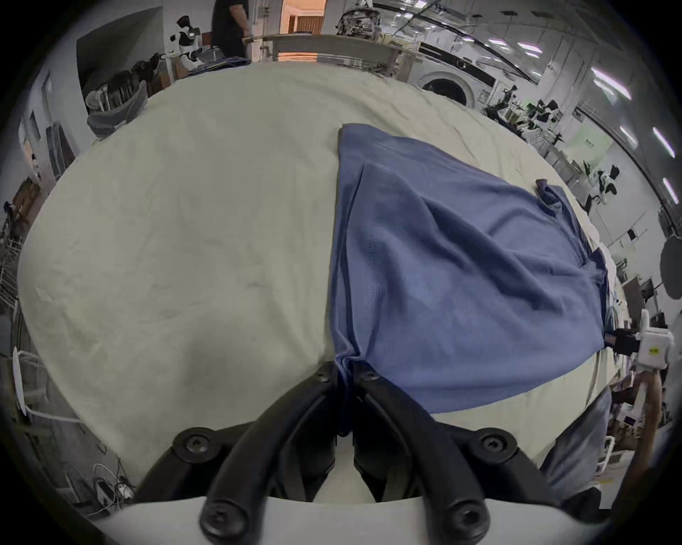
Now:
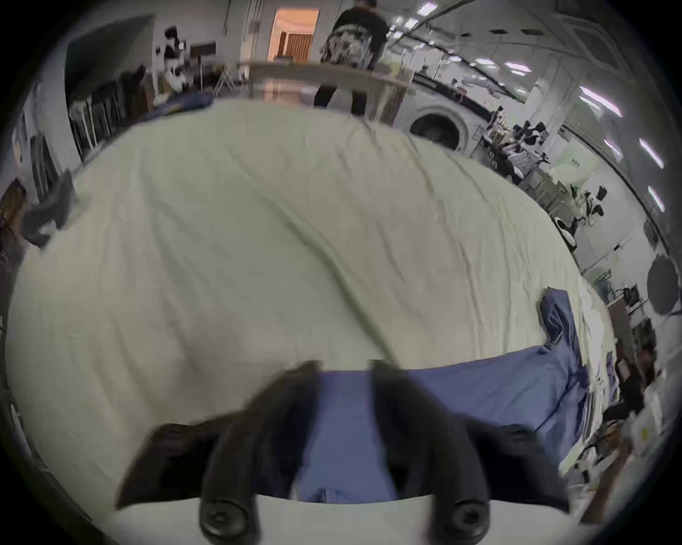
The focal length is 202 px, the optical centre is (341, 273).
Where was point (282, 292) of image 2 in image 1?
[334, 106]
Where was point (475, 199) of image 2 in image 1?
[470, 119]
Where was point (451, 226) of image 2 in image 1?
[447, 118]
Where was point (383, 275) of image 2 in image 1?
[396, 115]
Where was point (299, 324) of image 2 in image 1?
[346, 114]
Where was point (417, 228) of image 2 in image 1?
[419, 110]
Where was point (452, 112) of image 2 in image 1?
[458, 78]
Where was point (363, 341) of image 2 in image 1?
[386, 126]
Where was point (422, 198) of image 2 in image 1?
[423, 104]
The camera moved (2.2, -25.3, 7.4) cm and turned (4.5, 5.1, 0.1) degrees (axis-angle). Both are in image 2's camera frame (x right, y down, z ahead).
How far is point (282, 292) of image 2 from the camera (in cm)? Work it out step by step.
Match in image 1: (334, 106)
Lens distortion: too large to triangulate
Depth by eye ≈ 18.4 cm
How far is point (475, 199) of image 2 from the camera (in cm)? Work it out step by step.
Match in image 1: (470, 119)
Lens distortion: too large to triangulate
Depth by eye ≈ 40.9 cm
